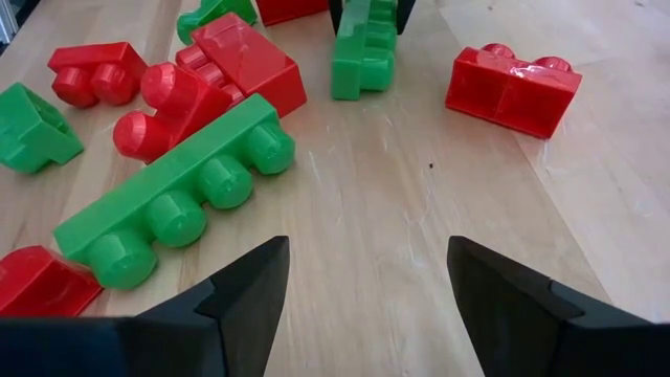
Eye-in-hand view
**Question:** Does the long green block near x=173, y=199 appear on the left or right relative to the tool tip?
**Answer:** left

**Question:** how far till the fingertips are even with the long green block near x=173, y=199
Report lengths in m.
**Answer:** 0.067

